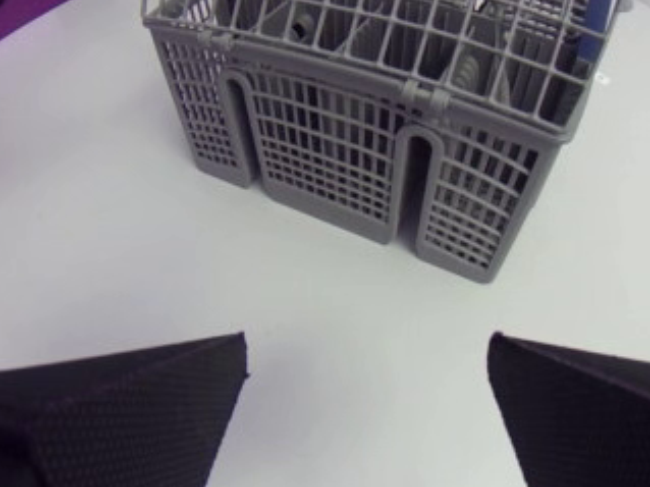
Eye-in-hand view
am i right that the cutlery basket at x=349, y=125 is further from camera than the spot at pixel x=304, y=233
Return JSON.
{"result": false}

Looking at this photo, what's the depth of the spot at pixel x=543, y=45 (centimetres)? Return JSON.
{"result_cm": 18.2}

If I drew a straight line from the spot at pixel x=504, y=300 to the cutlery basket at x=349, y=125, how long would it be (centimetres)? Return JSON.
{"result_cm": 13.1}

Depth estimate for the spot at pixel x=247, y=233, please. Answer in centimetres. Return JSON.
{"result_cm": 28.0}

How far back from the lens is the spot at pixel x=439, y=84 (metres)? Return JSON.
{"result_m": 0.162}

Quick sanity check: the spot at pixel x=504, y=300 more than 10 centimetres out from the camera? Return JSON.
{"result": true}

